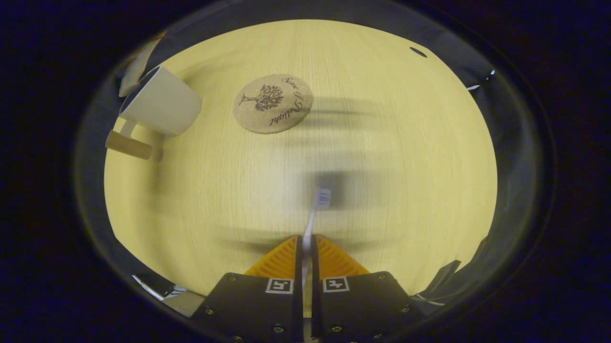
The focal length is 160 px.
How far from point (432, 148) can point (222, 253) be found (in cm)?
30.5

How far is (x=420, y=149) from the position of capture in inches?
5.96

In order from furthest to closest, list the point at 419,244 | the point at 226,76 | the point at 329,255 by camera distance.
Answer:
the point at 226,76
the point at 419,244
the point at 329,255

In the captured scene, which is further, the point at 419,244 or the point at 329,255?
the point at 419,244

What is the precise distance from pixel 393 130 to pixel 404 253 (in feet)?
0.563

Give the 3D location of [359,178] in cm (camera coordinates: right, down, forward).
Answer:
(5.3, 0.4, 14.8)

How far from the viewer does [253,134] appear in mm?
151

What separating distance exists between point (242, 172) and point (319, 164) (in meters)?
0.079

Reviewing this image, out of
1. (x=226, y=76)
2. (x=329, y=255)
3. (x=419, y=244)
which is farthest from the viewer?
(x=226, y=76)

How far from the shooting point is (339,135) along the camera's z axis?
0.498 ft

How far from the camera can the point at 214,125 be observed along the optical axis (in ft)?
0.498

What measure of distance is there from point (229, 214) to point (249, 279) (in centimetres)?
9.4

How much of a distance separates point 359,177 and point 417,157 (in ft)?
0.286

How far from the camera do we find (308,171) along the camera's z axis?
14.8 cm

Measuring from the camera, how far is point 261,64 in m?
0.162

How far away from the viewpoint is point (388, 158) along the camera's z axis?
150mm

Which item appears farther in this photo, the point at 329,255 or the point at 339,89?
the point at 339,89

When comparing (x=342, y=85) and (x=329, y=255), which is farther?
(x=342, y=85)

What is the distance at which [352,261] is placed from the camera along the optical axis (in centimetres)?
9.2

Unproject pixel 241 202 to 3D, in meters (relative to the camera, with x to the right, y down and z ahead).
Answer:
(-0.066, 0.032, 0.144)

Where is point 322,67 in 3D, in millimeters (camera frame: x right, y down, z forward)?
(22, -172, 162)

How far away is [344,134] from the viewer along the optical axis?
0.499ft

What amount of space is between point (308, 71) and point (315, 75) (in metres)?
0.013
